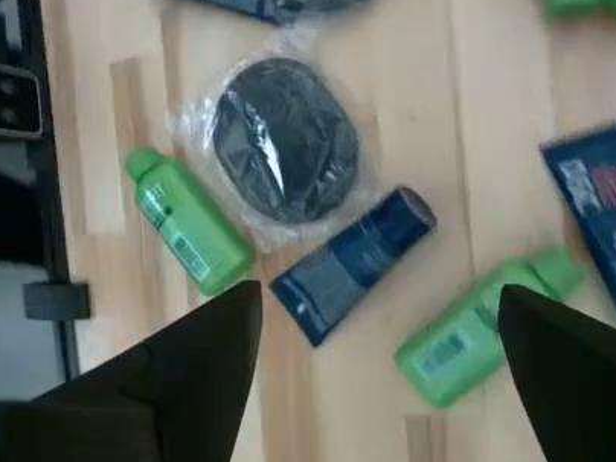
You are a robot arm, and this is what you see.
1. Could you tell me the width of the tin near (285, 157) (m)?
0.077 m.
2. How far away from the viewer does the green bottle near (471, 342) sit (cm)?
23.4 cm.
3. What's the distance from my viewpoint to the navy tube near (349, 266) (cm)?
25.8 cm.
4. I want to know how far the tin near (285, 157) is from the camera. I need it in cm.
27.9 cm.
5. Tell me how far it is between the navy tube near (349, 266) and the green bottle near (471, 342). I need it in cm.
7.0 cm.
